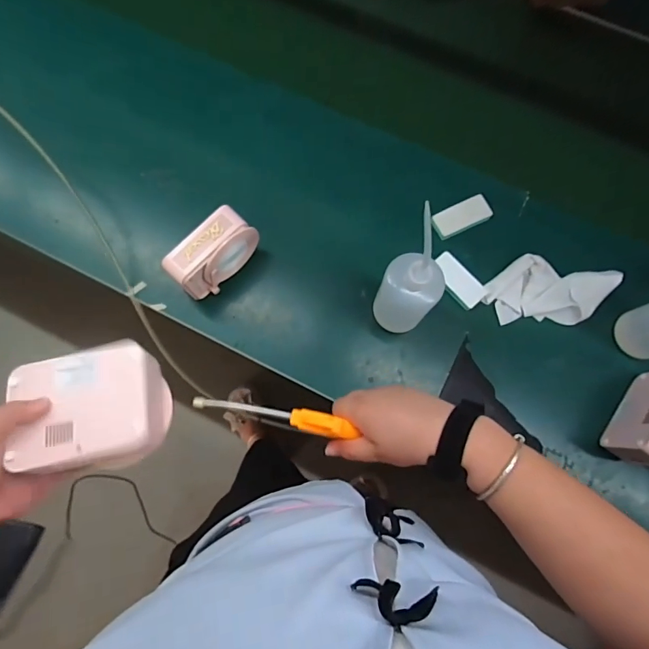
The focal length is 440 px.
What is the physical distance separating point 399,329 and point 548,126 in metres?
0.551

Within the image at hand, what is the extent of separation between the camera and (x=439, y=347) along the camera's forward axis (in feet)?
2.171

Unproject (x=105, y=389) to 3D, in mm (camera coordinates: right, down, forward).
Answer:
(-199, 59, 401)

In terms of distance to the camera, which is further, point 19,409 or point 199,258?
point 199,258

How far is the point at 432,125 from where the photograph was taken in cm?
100.0

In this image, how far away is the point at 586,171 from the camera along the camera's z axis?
32.65 inches

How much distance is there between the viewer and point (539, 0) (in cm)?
79.4

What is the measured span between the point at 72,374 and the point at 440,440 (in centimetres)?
34.1

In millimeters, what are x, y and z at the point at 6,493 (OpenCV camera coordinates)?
(-280, 149, 388)

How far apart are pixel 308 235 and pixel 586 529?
559 mm

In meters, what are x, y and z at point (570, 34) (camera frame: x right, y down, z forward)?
(0.429, -0.507, 0.771)

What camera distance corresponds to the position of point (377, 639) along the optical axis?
0.753ft

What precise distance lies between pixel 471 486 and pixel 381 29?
0.978 meters

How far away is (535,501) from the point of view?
1.153 feet

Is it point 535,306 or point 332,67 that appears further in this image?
point 332,67

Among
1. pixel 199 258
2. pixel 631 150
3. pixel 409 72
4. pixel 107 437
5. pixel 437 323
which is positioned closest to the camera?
pixel 107 437

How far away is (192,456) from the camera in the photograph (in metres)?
1.312

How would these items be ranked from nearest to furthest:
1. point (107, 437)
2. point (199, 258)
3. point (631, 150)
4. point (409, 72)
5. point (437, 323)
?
point (107, 437)
point (199, 258)
point (437, 323)
point (631, 150)
point (409, 72)

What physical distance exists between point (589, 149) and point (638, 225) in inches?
6.74

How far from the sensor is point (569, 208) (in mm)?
878

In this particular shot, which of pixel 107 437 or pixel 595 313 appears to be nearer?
pixel 107 437

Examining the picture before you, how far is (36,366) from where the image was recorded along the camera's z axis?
0.418m
